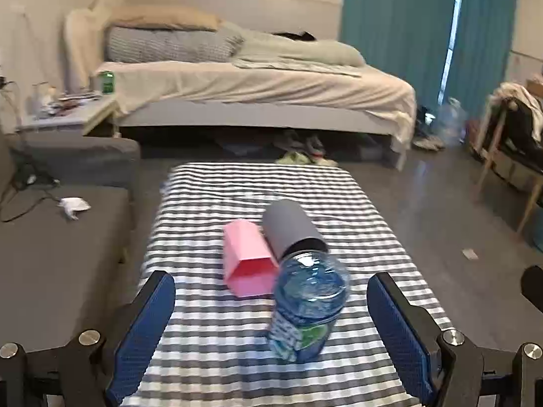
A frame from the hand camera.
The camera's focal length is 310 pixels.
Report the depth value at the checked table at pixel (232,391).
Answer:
It's roughly 25.3 cm from the lens.
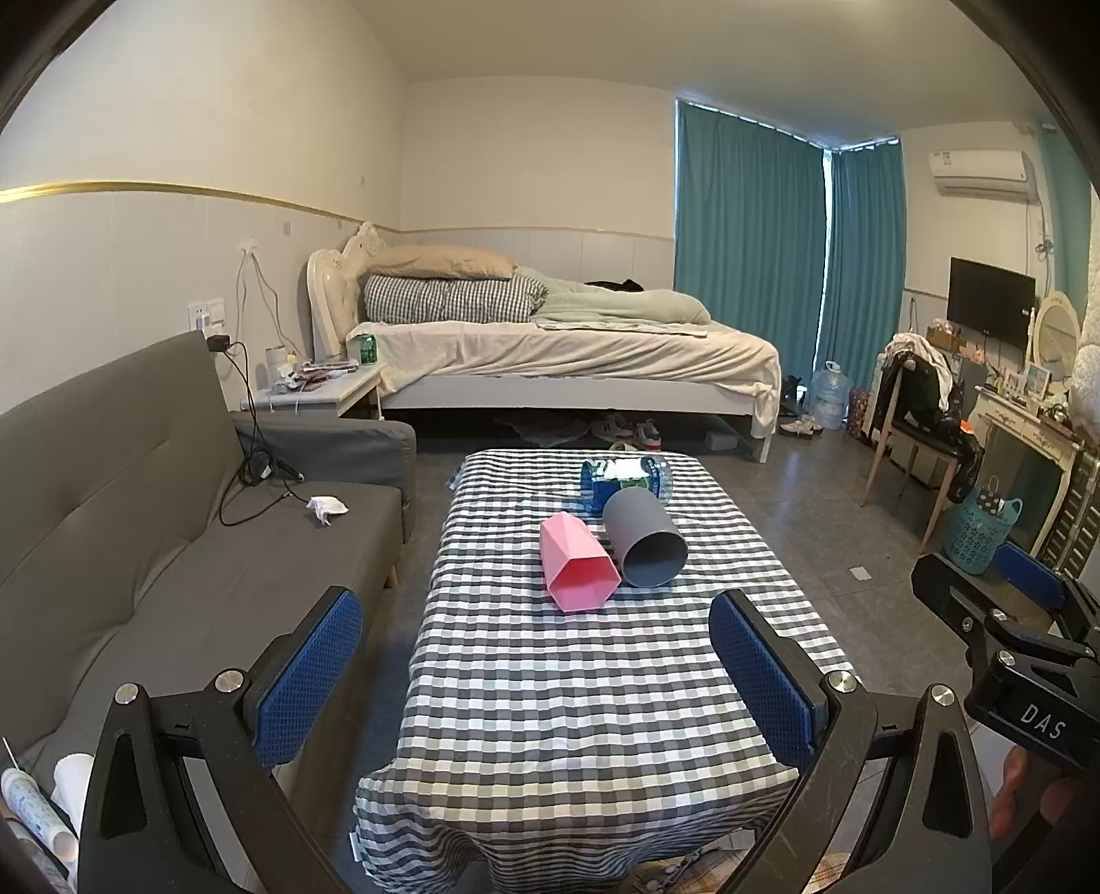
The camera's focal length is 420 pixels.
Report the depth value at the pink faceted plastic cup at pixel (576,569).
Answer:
It's roughly 36.7 cm from the lens.
